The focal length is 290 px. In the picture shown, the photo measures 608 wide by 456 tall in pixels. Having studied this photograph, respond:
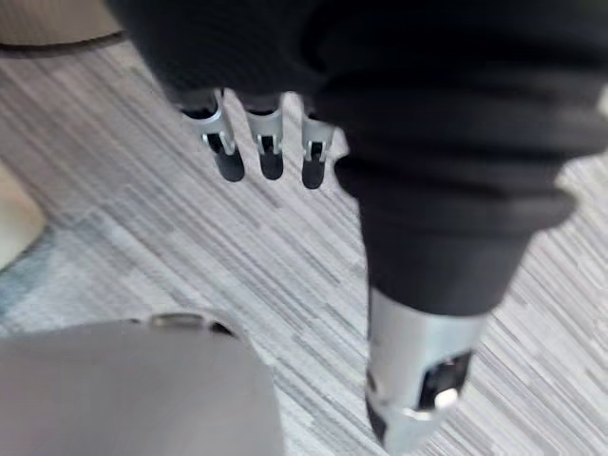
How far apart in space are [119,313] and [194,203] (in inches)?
9.59

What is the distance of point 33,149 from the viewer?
0.512m

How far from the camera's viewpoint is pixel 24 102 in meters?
0.521

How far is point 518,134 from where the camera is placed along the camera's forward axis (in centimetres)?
3.9

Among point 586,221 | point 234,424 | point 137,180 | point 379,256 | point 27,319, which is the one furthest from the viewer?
point 586,221

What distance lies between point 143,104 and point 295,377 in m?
0.638

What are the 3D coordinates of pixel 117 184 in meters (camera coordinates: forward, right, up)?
(0.555, -0.374, 0.101)

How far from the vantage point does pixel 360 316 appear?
2.181 ft

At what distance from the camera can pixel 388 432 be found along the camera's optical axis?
89 mm

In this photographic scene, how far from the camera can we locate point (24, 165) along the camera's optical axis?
503 mm

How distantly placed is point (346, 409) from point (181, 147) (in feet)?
2.156

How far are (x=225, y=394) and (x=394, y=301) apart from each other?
5.62 inches

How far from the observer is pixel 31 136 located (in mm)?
515

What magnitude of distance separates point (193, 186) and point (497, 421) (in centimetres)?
92.4

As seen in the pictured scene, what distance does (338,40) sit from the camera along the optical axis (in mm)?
42

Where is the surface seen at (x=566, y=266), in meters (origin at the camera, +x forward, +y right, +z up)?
(0.912, 0.820, -0.094)

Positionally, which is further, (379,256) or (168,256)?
(168,256)

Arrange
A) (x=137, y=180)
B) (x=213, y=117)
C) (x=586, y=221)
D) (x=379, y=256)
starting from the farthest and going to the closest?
(x=586, y=221), (x=137, y=180), (x=213, y=117), (x=379, y=256)

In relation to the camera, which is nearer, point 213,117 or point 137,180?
point 213,117

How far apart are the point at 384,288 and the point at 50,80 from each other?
30.30 inches

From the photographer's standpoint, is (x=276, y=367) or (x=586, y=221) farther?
(x=586, y=221)

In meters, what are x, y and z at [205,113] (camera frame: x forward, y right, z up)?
(0.112, -0.041, 0.048)

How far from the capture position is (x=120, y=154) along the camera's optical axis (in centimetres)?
56.3
